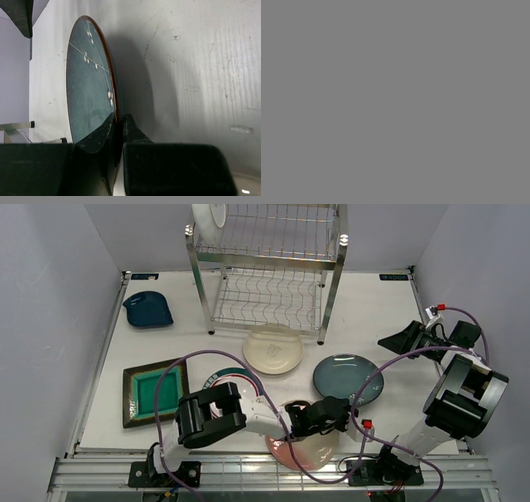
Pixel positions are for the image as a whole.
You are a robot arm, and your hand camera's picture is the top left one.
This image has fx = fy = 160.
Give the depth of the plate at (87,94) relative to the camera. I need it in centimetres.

22.6 centimetres

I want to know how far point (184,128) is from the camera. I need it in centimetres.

14.4 centimetres

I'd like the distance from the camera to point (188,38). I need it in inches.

5.6 inches

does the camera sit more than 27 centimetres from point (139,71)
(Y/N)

N

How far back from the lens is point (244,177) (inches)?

4.2 inches

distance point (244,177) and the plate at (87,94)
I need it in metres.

0.189 metres

